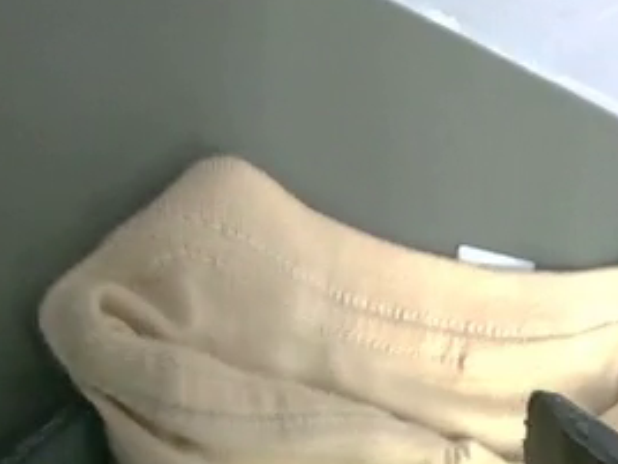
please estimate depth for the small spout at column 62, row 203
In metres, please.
Not in the image.
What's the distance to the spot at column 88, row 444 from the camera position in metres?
0.137 m.
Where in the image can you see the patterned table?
No patterned table in this image.
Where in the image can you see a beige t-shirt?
column 409, row 439
